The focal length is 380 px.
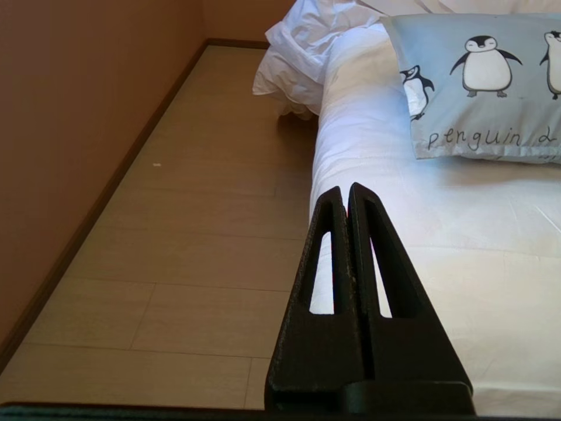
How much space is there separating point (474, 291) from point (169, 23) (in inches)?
74.02

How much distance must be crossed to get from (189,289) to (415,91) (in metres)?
0.813

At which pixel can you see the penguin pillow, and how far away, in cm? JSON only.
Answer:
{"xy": [522, 99], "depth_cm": 47.2}

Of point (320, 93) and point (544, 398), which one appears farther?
point (320, 93)

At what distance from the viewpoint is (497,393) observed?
1.137 feet

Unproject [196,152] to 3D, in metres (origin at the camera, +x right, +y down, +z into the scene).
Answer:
(-0.337, -0.233, 1.563)

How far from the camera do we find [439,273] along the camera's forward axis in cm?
40.8

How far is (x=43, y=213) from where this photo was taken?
3.465 ft

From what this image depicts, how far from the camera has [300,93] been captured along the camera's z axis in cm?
118.9

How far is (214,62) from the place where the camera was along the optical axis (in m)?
2.207

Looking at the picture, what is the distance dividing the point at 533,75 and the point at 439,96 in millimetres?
129

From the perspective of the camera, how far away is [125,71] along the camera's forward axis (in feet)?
4.759

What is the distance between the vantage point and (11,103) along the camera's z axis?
3.064ft

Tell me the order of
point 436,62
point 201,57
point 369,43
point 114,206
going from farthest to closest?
point 201,57
point 114,206
point 369,43
point 436,62

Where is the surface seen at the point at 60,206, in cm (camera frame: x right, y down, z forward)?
(-62.2, -1.1, 112.3)

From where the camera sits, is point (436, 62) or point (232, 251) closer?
point (436, 62)

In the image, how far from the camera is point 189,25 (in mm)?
2075

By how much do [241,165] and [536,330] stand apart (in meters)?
1.251
